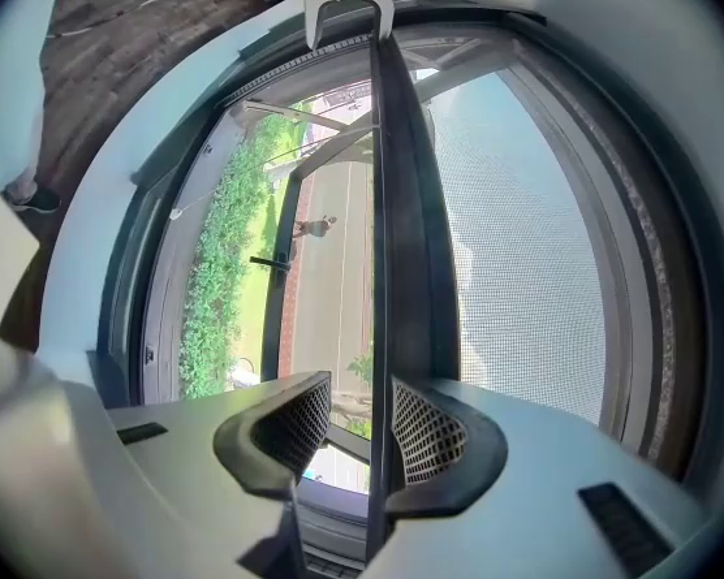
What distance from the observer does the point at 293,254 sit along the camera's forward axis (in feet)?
1.976

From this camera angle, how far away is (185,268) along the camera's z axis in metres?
0.352

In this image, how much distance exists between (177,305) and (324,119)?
61.1 centimetres

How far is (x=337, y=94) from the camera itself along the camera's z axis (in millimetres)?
382

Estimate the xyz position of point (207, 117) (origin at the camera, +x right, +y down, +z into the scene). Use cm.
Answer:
(-41.5, -45.0, 33.2)

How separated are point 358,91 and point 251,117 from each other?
323mm

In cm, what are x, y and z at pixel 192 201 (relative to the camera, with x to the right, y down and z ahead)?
(-38.7, -19.5, 34.0)

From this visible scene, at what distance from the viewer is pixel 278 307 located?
57.0 centimetres

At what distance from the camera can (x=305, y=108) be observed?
0.414 m

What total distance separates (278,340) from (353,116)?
0.691 metres

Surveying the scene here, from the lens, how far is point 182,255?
1.119ft

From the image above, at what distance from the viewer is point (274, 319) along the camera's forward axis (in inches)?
22.07

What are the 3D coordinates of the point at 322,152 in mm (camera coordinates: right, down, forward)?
(-131, -446, 556)

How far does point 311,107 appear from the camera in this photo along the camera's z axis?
1.351 feet

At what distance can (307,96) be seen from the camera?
0.380 metres
